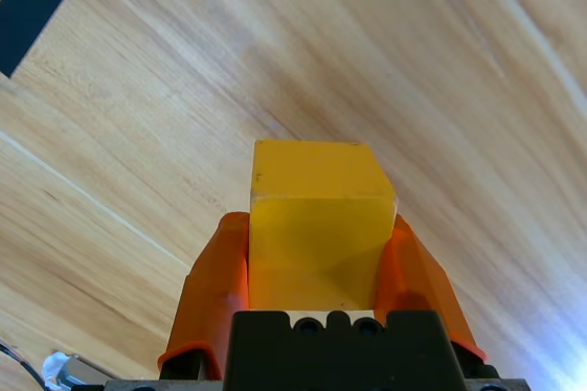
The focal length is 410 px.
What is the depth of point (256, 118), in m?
0.205
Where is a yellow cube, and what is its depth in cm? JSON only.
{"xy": [323, 198], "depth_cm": 11.3}
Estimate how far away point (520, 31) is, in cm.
18.7
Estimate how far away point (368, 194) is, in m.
0.115
